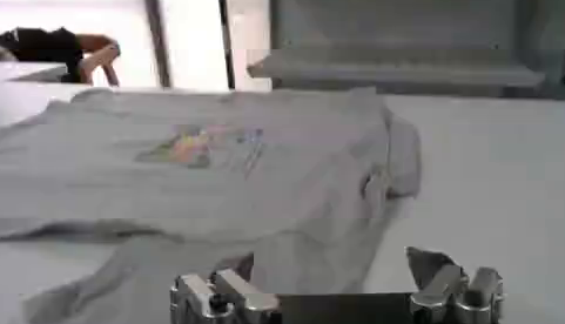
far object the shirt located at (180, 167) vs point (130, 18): point (130, 18)
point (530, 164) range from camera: 41.0 cm
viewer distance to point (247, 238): 31.9 cm
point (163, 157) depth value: 48.4 cm
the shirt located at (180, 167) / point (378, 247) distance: 25.4 cm
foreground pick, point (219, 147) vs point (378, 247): point (378, 247)
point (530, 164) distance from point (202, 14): 177.3 cm
